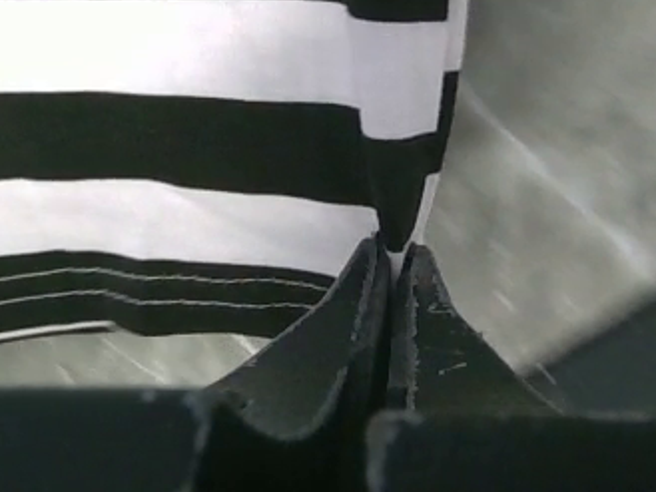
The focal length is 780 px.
(1) Order the surface at column 274, row 6 and the surface at column 565, row 166 by distance to the camera: which is closest?
Solution: surface at column 274, row 6
(2) What's the depth of the surface at column 431, row 321 in this frame, in mm? Digits only.
Solution: 102
(3) Which one's further back, the surface at column 393, row 327 or the surface at column 324, row 287?
Solution: surface at column 324, row 287
(4) Give the depth of the surface at column 214, row 277 relative to the camera. Use mm. Digits only.
Solution: 189
(5) Need depth of the surface at column 469, row 90 from the camera. Use mm. Digits only.
Solution: 177
